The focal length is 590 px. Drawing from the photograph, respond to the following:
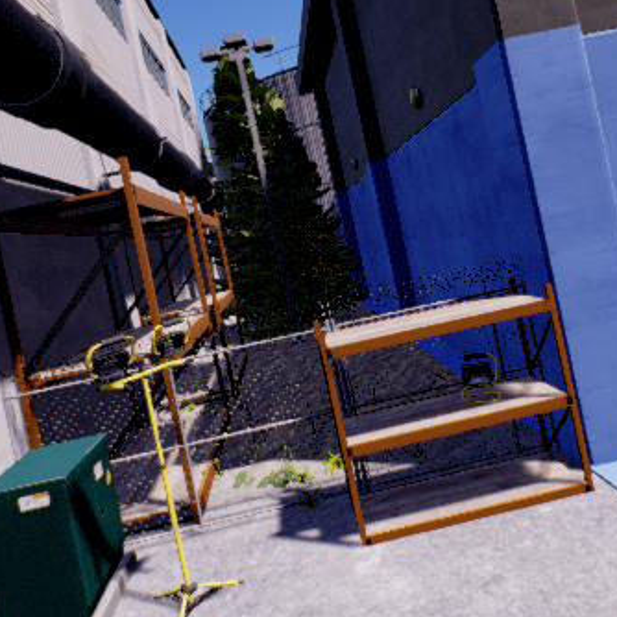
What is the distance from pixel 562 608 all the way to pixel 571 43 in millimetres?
5724

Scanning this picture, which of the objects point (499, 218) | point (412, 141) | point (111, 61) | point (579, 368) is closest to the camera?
point (579, 368)

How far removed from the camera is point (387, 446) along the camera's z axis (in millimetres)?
6455

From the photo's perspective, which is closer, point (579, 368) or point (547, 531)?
point (547, 531)

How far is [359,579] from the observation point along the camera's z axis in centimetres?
602

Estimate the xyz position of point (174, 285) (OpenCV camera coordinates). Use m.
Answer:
(-4.37, -0.87, 19.43)

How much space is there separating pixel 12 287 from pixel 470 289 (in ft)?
26.2

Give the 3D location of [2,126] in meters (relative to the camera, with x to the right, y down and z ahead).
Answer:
(-4.52, -2.73, 8.53)

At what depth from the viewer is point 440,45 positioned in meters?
9.81

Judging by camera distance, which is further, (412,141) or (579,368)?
(412,141)

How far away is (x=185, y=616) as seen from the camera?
590 cm

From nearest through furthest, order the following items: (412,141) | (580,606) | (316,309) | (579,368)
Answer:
(580,606)
(579,368)
(412,141)
(316,309)

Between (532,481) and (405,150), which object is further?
(405,150)

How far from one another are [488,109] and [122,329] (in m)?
8.65

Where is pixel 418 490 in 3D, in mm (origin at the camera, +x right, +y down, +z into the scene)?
(1311, 2104, 7338)

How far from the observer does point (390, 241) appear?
16.6 meters

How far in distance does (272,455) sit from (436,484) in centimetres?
329

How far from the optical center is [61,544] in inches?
232

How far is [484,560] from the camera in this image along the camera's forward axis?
5.85 m

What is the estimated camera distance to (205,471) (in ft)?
29.9

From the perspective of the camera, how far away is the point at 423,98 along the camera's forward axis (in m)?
11.5

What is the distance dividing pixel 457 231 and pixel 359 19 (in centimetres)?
791

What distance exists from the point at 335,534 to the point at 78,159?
8873 mm
